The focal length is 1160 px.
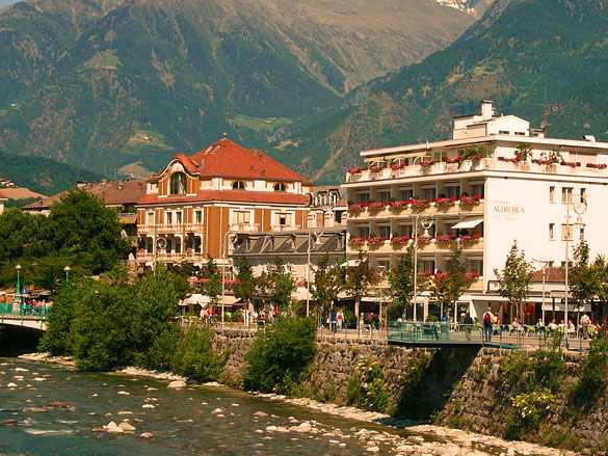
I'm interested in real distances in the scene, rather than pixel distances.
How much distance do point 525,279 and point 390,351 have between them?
31.2 feet

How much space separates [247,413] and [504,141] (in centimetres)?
2951

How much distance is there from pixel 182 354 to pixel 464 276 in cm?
2017

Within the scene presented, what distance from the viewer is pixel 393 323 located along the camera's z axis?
2227 inches

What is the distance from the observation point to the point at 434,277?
74.3m

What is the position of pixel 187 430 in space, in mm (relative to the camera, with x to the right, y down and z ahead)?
(-5420, 9469, 54989)

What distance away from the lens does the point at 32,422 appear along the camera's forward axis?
58.0 m

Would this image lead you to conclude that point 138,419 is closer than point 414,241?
Yes

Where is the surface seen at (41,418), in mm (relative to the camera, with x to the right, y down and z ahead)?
(-13170, 9534, 59450)

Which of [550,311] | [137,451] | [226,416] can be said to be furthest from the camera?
[550,311]

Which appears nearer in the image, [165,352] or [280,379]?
[280,379]

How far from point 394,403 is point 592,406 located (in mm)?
14127

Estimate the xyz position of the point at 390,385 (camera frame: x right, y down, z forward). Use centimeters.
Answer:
(443, 810, 5957)

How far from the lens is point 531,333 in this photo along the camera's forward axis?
58653 mm

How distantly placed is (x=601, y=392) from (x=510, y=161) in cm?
3376

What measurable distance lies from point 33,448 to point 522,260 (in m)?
33.6

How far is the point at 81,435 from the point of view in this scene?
177 feet

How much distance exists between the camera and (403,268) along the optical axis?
73.0 metres

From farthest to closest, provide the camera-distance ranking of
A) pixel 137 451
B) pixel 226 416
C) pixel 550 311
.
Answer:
pixel 550 311 → pixel 226 416 → pixel 137 451

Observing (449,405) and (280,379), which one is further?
(280,379)

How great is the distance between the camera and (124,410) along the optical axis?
61.5 m

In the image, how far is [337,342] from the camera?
66017 mm

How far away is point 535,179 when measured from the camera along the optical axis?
78.0 meters
